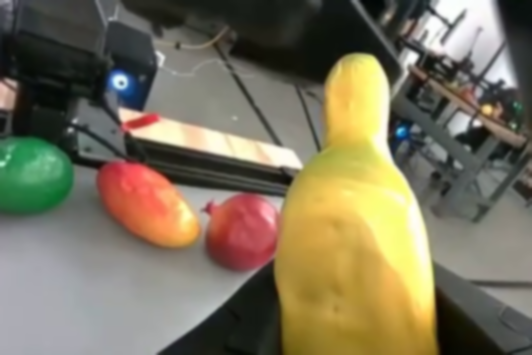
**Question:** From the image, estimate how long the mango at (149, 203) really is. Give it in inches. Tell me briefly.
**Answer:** Lengthwise, the mango at (149, 203) comes in at around 4 in.

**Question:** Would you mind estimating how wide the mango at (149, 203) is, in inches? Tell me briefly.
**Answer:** The width of the mango at (149, 203) is 2 in.

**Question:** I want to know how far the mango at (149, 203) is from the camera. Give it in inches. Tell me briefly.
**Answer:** The mango at (149, 203) appears at a camera distance of 15 in.

